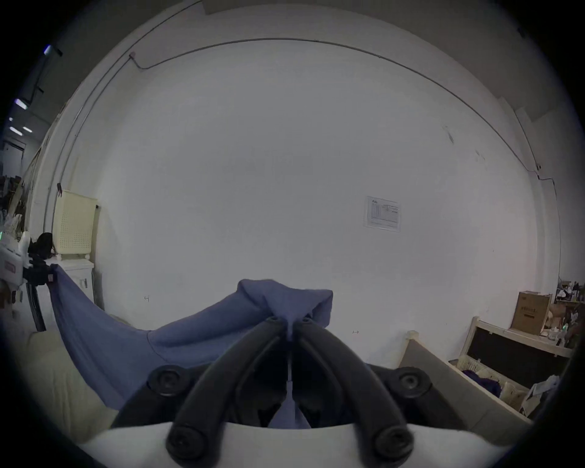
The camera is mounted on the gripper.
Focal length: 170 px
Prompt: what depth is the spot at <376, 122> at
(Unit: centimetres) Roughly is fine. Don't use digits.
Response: eighty-eight centimetres

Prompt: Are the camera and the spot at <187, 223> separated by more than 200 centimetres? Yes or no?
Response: no

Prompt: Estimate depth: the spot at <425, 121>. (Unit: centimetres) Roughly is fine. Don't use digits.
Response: ninety-one centimetres

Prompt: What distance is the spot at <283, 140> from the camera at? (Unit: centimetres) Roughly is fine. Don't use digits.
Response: eighty-five centimetres

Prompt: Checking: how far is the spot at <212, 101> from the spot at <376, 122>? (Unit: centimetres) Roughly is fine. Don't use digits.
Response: one hundred ten centimetres

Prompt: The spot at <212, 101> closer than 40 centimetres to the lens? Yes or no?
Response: no

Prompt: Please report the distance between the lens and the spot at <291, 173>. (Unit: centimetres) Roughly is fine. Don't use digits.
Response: eighty-four centimetres

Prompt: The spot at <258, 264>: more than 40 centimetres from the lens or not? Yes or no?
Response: yes

